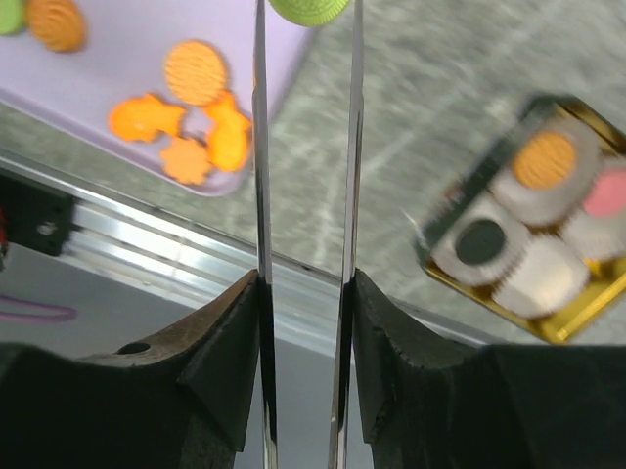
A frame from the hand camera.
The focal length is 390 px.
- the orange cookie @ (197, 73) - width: 4.9 centimetres
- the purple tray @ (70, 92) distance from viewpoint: 31.4 centimetres
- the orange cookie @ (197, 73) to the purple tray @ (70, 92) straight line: 11.2 centimetres
